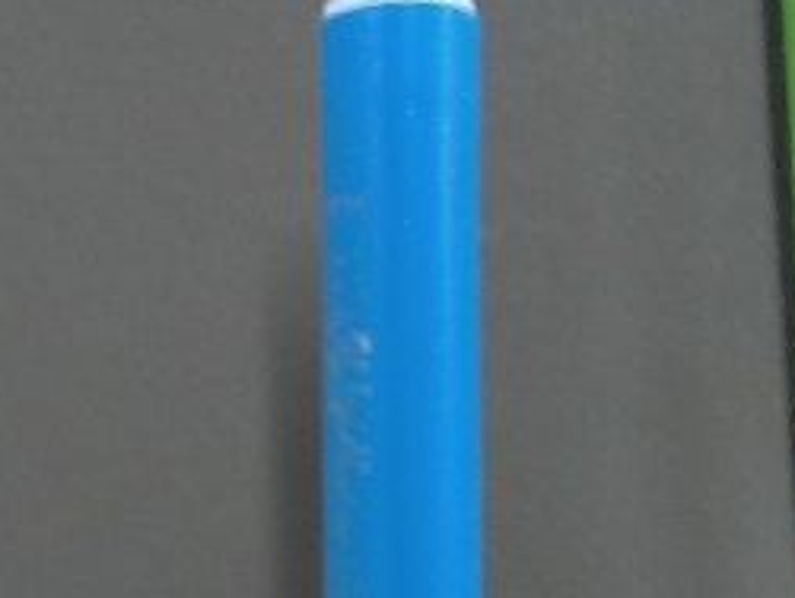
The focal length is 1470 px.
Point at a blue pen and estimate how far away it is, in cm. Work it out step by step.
Location: (399, 36)
Opposite edges: (326, 530), (479, 529)
Size in the image = sqrt((479 - 326)^2 + (530 - 529)^2) = 153 px
Real size: about 1.4 cm
Distance from the camera = focal length * real size / size in the image = 1470 * 1.4 / 153 = 13.5 cm
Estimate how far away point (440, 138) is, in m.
0.13
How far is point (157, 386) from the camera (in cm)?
20.5
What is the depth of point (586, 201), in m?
0.20
